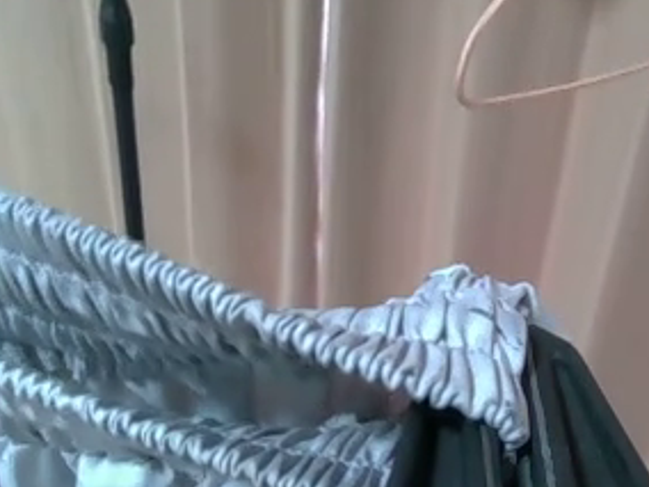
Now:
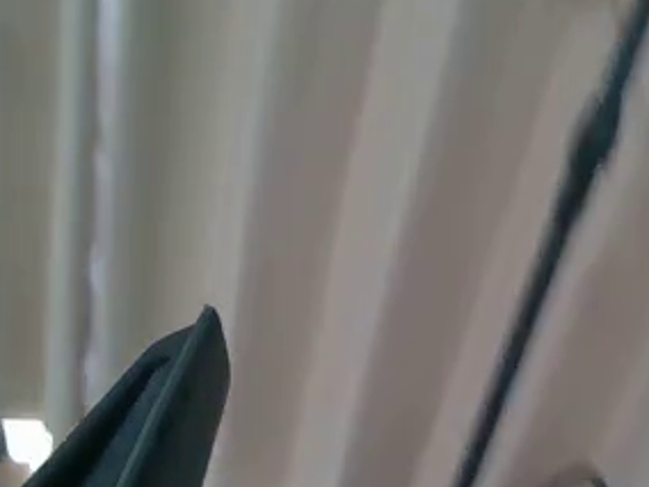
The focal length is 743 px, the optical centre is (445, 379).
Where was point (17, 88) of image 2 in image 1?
[235, 191]
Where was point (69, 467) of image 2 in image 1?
on the gripper
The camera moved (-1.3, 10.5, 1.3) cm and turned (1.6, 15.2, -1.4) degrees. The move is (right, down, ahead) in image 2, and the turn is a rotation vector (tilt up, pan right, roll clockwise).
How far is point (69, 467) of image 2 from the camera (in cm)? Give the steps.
In image 1: it moves with the camera, so can't triangulate
Depth by eye ≈ 12.3 cm
